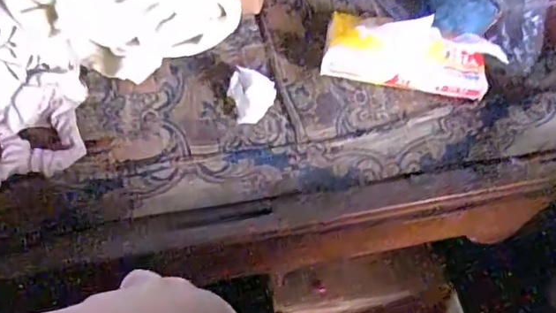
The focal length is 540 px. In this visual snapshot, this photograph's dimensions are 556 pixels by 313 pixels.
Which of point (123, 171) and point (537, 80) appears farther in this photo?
point (537, 80)

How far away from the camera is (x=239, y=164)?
1.752ft

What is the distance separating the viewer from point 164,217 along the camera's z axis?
20.91 inches

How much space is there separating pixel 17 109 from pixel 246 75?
0.720ft

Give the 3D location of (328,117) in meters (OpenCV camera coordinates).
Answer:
(0.054, -0.041, 0.568)

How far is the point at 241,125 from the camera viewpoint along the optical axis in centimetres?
54.9

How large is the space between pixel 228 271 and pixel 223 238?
0.05 metres

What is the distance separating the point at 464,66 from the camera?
577 millimetres

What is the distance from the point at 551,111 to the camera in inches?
23.67

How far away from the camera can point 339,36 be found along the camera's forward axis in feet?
1.98

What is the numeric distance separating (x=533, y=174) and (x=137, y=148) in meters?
0.43

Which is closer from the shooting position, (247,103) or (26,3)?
(26,3)

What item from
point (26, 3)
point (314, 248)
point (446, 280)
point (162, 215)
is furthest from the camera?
point (446, 280)

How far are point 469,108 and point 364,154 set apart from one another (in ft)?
0.42

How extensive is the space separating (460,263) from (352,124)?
23.8cm

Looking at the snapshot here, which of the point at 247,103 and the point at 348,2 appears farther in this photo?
the point at 348,2

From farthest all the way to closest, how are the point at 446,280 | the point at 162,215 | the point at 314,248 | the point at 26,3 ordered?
the point at 446,280, the point at 314,248, the point at 162,215, the point at 26,3

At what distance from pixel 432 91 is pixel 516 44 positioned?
0.14 meters

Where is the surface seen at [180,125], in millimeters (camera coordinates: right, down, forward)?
(-98, -31, 546)

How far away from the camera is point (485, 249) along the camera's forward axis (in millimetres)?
646

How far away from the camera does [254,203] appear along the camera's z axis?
1.793ft

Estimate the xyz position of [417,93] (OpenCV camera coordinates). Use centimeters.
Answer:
(15.3, -6.9, 58.8)

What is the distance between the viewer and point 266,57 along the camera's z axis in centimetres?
63.2
